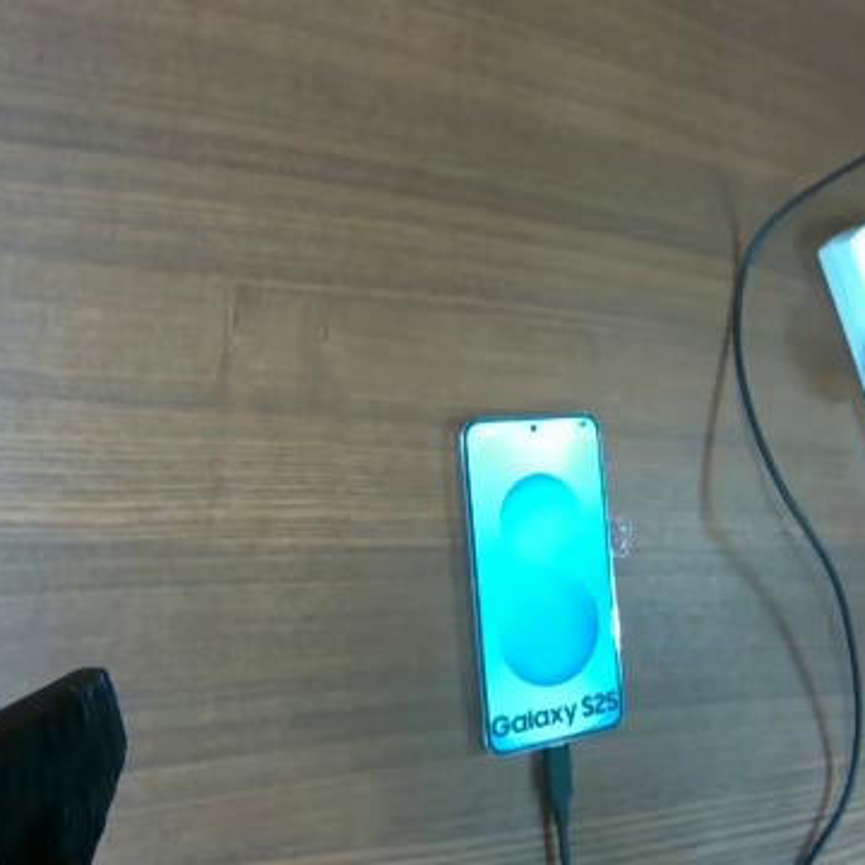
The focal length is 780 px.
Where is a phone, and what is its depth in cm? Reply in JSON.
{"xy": [534, 467], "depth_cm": 35.5}
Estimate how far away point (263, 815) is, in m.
0.298
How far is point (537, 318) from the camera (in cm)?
37.1
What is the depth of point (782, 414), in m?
0.436
